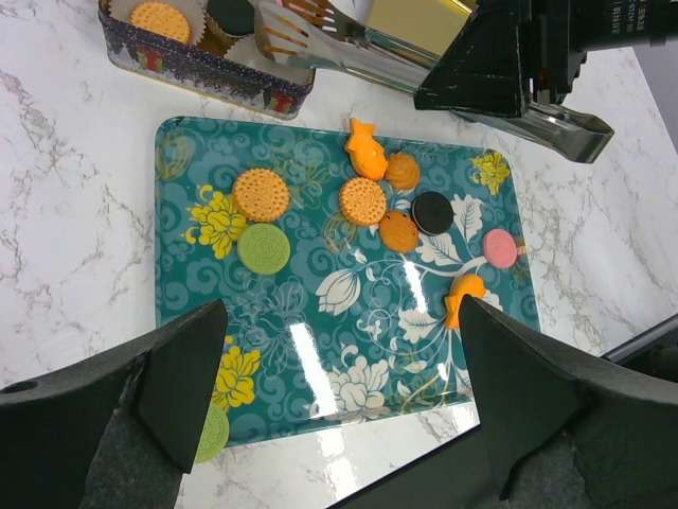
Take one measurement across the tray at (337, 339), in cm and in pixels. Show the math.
Real size ≈ 26.7 cm
Opposite edges: (312, 130), (366, 420)
Apparent size = √((366 - 312)² + (420 - 130)²) = 295 px
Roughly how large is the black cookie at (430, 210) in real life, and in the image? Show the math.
Real size ≈ 4.4 cm
Opposite edges: (423, 194), (442, 233)
Apparent size = √((442 - 423)² + (233 - 194)²) = 43 px
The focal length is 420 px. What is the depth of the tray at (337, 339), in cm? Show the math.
Depth = focal length × real size / apparent size = 420 × 26.7 / 295 = 38.0 cm
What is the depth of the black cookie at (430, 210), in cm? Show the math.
Depth = focal length × real size / apparent size = 420 × 4.4 / 43 = 43.0 cm
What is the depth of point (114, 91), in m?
0.34
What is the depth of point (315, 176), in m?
0.39
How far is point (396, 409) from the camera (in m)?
0.36
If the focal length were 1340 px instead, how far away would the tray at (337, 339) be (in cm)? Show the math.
Depth = focal length × real size / apparent size = 1340 × 26.7 / 295 = 121.3 cm
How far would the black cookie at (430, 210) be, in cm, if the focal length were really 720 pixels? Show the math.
Depth = focal length × real size / apparent size = 720 × 4.4 / 43 = 73.7 cm
